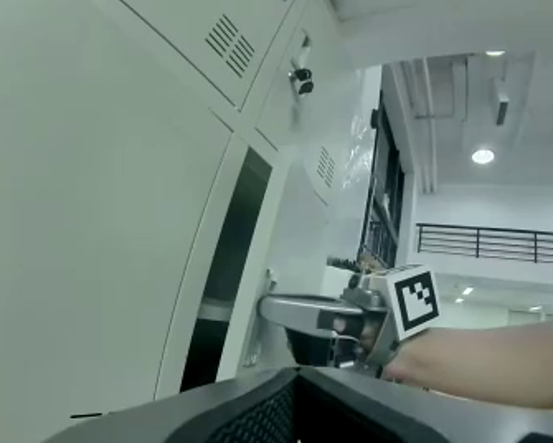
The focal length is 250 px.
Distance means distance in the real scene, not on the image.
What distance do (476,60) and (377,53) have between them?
146.23 inches

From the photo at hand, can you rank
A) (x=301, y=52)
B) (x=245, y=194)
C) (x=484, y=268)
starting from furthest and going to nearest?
(x=484, y=268) > (x=301, y=52) > (x=245, y=194)

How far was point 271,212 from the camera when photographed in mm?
263

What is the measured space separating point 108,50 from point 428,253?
22.127ft

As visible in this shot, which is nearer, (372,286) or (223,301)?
(372,286)

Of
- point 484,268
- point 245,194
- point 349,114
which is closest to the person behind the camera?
point 245,194

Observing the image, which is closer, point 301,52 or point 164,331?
point 164,331

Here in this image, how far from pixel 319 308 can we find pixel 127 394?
0.204 metres

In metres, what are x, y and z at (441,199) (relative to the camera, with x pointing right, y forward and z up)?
(4.289, 5.796, 0.667)

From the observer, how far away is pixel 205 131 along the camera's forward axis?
0.873 ft

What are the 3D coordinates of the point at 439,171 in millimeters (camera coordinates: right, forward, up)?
(4191, 5732, 1391)

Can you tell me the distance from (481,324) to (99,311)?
26.552ft

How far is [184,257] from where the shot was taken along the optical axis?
247 millimetres

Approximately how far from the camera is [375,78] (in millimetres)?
2446

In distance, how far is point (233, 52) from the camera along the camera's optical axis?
0.958 ft

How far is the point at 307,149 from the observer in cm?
44.4

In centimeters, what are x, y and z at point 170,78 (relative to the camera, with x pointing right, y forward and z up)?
(-10.5, 22.8, 14.4)

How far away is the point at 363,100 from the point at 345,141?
75.34 inches

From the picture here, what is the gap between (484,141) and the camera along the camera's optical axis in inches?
174.74

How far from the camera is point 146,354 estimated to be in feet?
0.673

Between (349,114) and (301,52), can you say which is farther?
(349,114)

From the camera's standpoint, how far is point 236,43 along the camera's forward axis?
29.5 cm

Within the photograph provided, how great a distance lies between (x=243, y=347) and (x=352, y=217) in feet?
2.304
